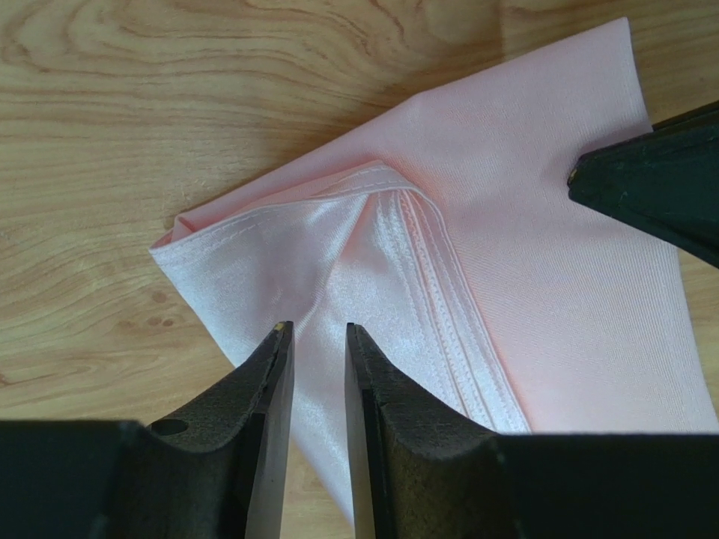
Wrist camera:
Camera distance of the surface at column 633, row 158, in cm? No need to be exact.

approx. 12 cm

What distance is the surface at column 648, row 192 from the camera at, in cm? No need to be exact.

approx. 12 cm

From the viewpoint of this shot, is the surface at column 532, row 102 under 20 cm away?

yep

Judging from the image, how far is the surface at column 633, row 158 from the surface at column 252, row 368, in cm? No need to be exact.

approx. 10 cm

